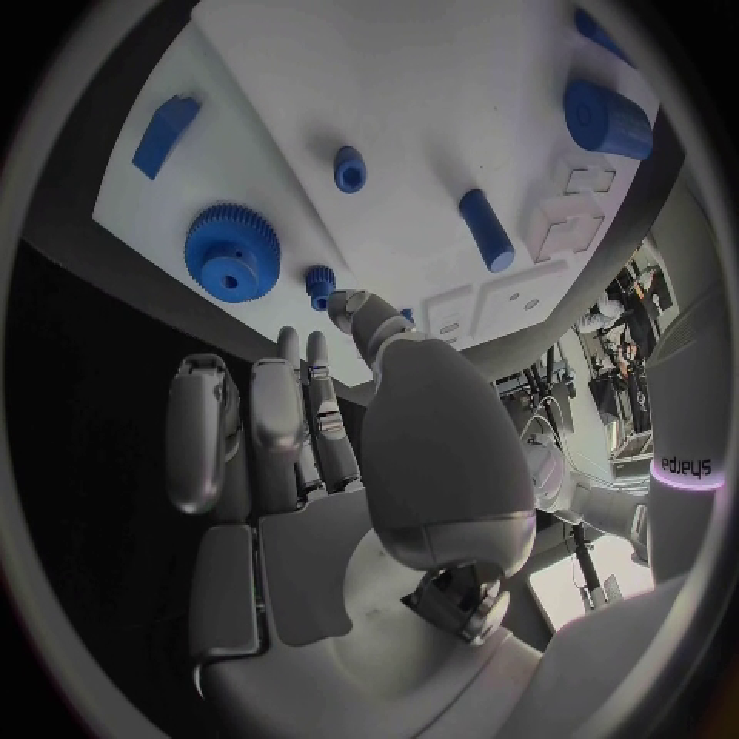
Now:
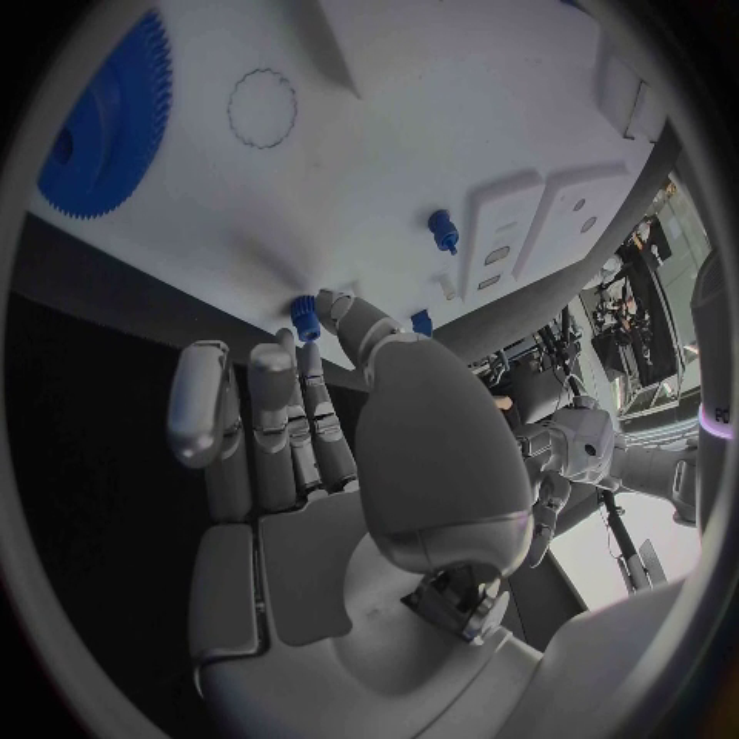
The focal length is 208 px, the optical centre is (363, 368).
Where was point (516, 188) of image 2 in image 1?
[454, 297]
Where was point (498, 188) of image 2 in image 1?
[441, 298]
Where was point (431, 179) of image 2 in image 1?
[398, 299]
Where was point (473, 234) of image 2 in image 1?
[428, 320]
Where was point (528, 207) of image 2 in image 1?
[468, 302]
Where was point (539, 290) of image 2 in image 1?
[506, 342]
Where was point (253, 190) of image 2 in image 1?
[309, 303]
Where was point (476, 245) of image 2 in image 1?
[431, 325]
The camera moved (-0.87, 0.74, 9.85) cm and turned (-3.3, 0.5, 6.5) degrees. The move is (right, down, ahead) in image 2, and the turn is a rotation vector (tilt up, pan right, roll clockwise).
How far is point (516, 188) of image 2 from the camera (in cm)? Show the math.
In image 1: (454, 297)
Lens distortion: too large to triangulate
Depth ≈ 8.1 cm
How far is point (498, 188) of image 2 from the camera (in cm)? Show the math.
In image 1: (441, 298)
Lens distortion: too large to triangulate
Depth ≈ 8.3 cm
